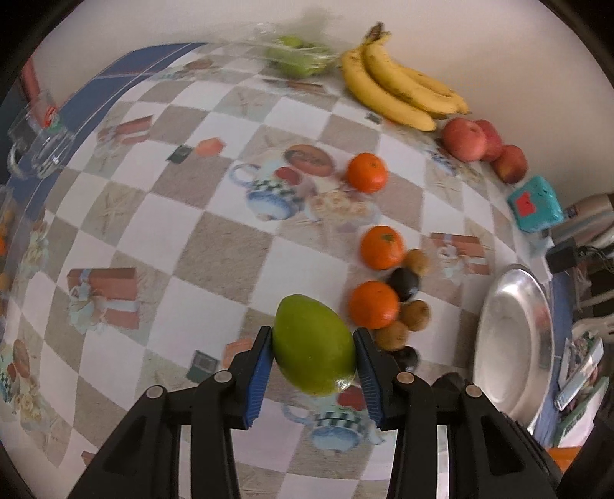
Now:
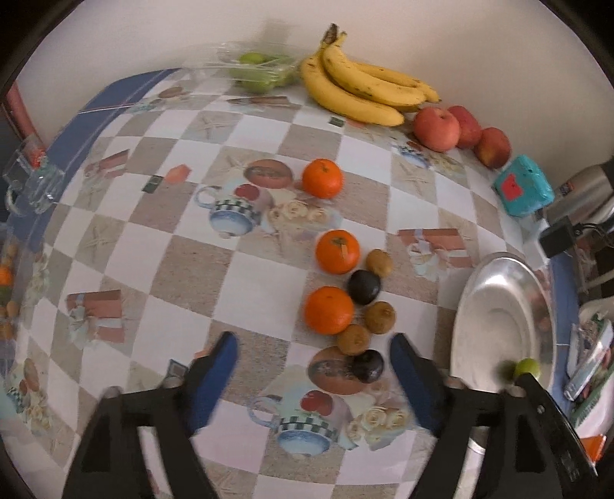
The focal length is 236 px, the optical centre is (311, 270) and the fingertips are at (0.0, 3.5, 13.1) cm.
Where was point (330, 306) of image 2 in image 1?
[380, 301]
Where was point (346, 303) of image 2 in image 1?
[393, 299]
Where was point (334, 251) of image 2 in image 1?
[382, 247]
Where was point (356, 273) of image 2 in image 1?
[398, 271]
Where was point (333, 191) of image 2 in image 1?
[378, 187]
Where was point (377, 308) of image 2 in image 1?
[416, 306]
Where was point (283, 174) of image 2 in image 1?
[324, 162]
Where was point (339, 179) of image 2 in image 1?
[385, 176]
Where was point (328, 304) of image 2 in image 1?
[378, 299]
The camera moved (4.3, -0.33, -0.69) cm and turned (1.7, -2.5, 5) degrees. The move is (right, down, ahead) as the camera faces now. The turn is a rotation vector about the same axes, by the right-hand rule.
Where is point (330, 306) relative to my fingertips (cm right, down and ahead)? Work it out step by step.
Match in image 1: (380, 301)
Lens distortion: small
With the camera's turn undone = (380, 301) rotated by (-1.7, 2.5, -5) degrees = (394, 302)
Shift in x = 394 - 330 = 64 px
Pixels from centre = 394 - 311 = 83 px
Depth = (focal length × move right - pixels from centre × move ahead) / shift = (236 × 4.3 - 83 × (-0.69)) / 64 = (1014.8 - (-57.27)) / 64 = 1072.07 / 64 = 16.8 cm
Right of the camera = (x - centre x) × depth / focal length = (330 - 311) × 16.8 / 236 = 1.4 cm
Down from the camera = (y - centre y) × depth / focal length = (306 - 270) × 16.8 / 236 = 2.6 cm
Offset = (right, down, depth) - fingertips = (1.4, 2.6, 16.8) - (0.0, 3.5, 13.1) = (1.4, -0.9, 3.7) cm
Between the fingers? no
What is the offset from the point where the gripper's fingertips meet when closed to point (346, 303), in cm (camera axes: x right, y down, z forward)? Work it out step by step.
Match in image 1: (393, 299)
Lens distortion: small
With the camera's turn undone = (393, 299) rotated by (-1.7, 2.5, -5) degrees = (408, 299)
Shift in x = 408 - 346 = 62 px
Pixels from centre = 408 - 311 = 97 px
Depth = (focal length × move right - pixels from centre × move ahead) / shift = (236 × 4.3 - 97 × (-0.69)) / 62 = (1014.8 - (-66.93)) / 62 = 1081.73 / 62 = 17.4 cm
Right of the camera = (x - centre x) × depth / focal length = (346 - 311) × 17.4 / 236 = 2.6 cm
Down from the camera = (y - centre y) × depth / focal length = (303 - 270) × 17.4 / 236 = 2.4 cm
Offset = (right, down, depth) - fingertips = (2.6, 2.4, 17.4) - (0.0, 3.5, 13.1) = (2.6, -1.1, 4.3) cm
Between the fingers? no
